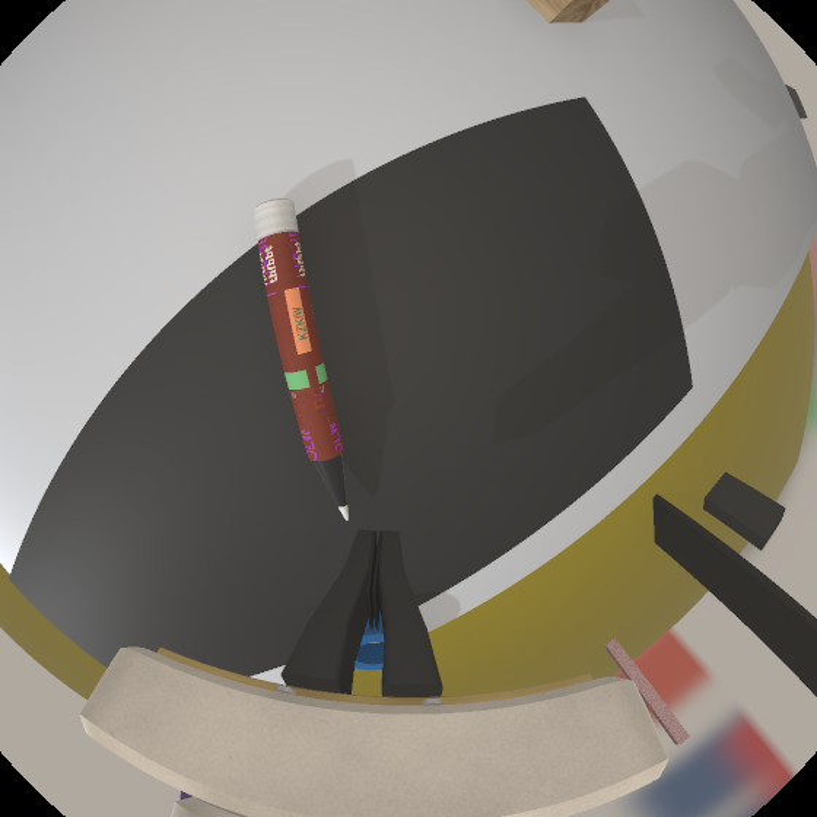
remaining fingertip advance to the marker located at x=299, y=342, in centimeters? 1.6 centimeters
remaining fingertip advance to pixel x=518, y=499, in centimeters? 5.4 centimeters
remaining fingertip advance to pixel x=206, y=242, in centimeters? 2.3 centimeters
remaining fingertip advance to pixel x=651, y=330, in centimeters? 7.0 centimeters
